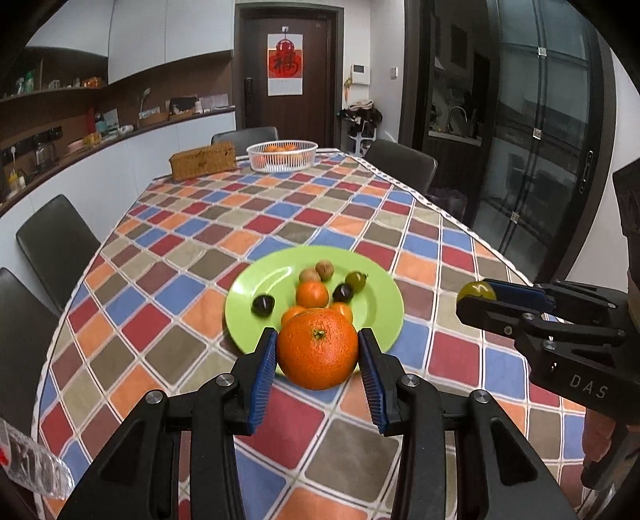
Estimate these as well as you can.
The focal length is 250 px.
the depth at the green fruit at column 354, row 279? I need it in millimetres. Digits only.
316
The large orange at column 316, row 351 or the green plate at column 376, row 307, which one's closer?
large orange
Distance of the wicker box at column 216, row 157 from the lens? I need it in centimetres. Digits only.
77.7
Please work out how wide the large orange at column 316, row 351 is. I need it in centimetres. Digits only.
3.6
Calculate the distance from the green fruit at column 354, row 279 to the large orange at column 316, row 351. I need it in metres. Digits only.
0.224
